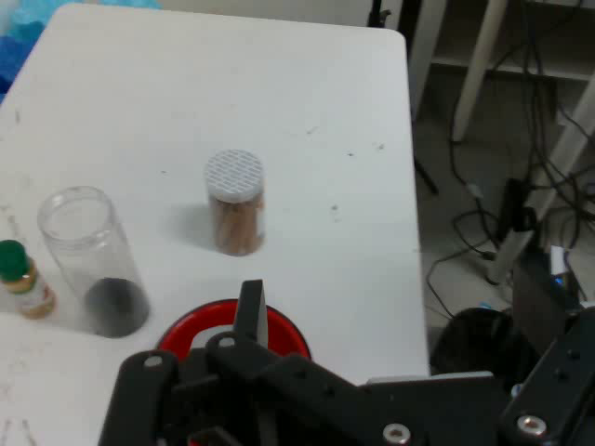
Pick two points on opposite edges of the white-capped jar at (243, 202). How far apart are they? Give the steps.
Real size ≈ 5.9 cm
Opposite edges: (209, 202), (263, 202)
Size in pixels = 263 - 209 = 54 px
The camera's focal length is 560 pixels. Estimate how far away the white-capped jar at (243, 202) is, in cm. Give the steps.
Depth = focal length · real size / size in pixels = 560 · 5.9 / 54 = 61.2 cm
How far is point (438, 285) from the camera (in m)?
1.313
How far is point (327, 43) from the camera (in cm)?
93.0
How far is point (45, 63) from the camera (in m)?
0.866
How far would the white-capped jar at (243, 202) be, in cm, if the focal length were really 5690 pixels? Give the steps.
Depth = focal length · real size / size in pixels = 5690 · 5.9 / 54 = 621.7 cm
